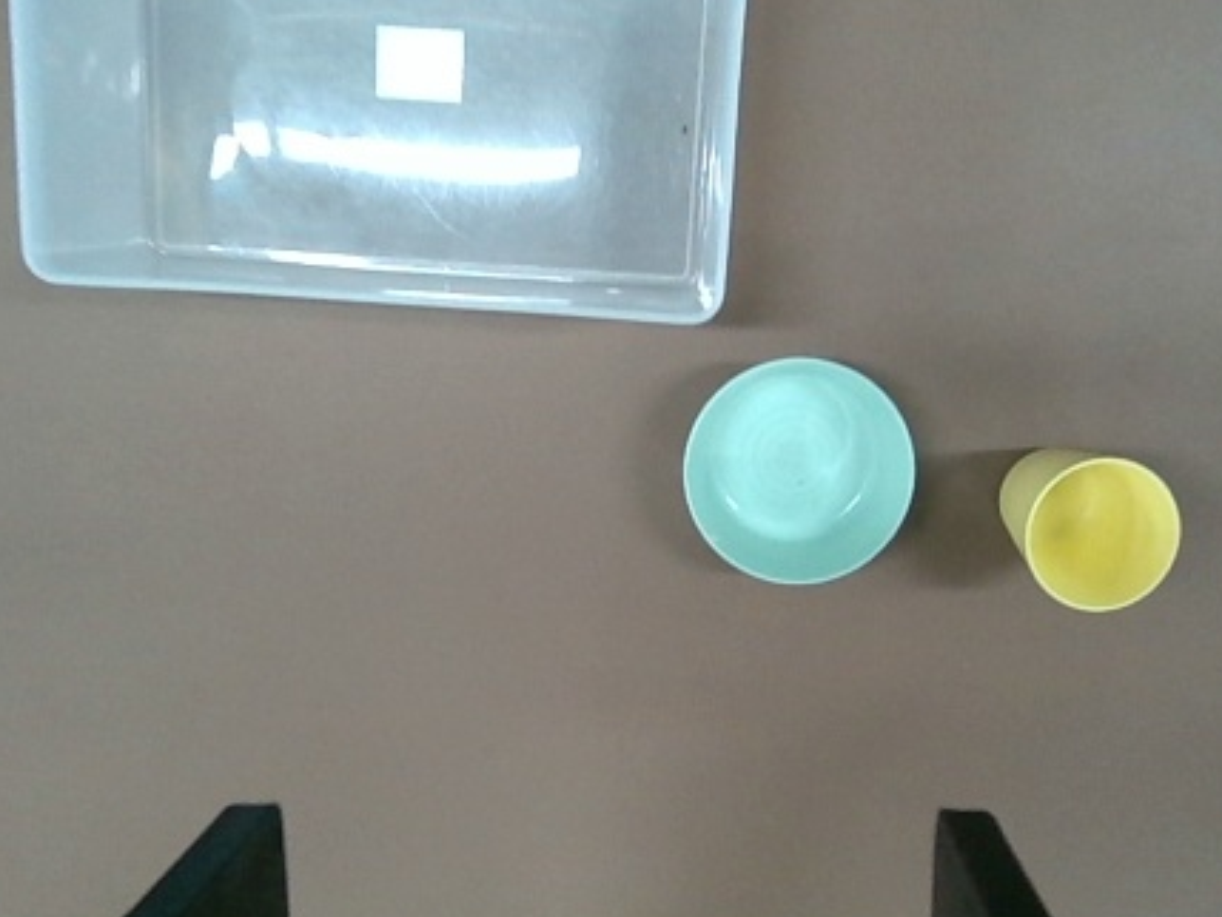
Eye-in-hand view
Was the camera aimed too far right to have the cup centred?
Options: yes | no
no
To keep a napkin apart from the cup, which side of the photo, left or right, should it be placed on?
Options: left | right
left
